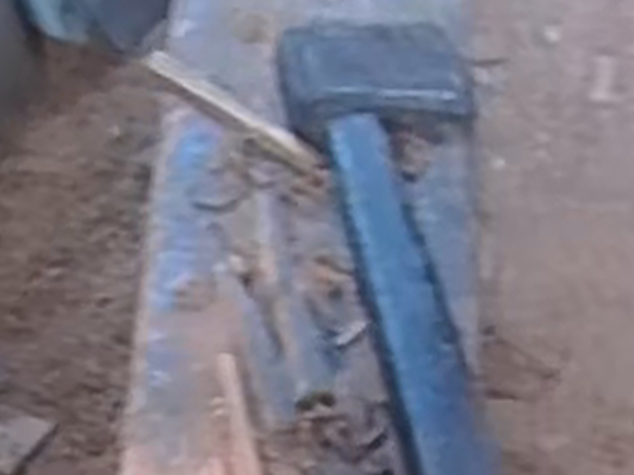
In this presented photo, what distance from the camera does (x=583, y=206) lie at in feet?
5.117

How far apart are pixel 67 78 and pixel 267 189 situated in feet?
2.481

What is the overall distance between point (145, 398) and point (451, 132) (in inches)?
9.30

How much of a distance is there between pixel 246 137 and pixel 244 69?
0.185ft

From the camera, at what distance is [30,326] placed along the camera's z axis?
137.0cm

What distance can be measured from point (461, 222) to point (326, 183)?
0.256 feet

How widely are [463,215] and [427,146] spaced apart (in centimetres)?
4.3

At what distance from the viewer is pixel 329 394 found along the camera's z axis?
2.462ft

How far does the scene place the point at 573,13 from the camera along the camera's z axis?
169.2 centimetres

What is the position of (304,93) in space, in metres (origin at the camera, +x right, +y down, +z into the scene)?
(-0.007, -0.081, 0.829)

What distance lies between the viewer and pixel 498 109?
158.9 centimetres

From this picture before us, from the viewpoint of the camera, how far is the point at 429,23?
89.9 centimetres

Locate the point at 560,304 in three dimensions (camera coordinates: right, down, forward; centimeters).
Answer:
(24.3, 6.6, 150.4)

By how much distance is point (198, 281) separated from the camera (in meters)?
0.788

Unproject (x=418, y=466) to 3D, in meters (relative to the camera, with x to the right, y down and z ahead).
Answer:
(0.047, 0.107, 0.703)

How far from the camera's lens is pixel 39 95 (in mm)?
1495

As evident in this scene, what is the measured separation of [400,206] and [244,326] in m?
0.108

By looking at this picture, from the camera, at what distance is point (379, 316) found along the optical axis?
2.470 ft
